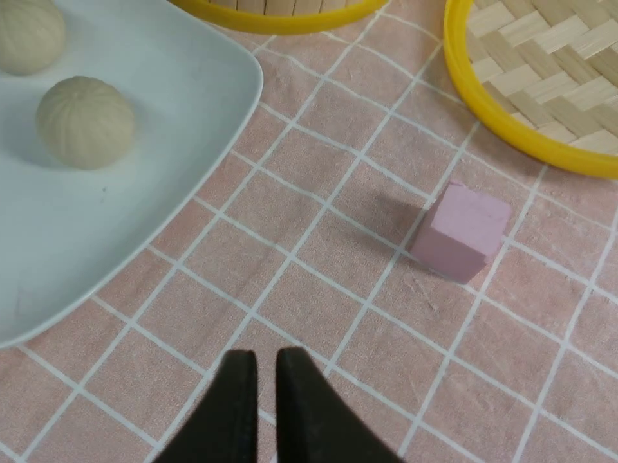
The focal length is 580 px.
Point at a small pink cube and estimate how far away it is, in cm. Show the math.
Position in the image: (458, 240)
Edge pixels: (442, 273), (481, 193)
Size in the image = √((481 - 442)² + (273 - 193)²) = 89 px
Actual size ≈ 4.7 cm
Depth = focal length · actual size / size in the image = 580 · 4.7 / 89 = 30.6 cm
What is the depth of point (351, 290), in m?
0.318
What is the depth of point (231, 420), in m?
0.087
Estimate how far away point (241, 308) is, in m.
0.309
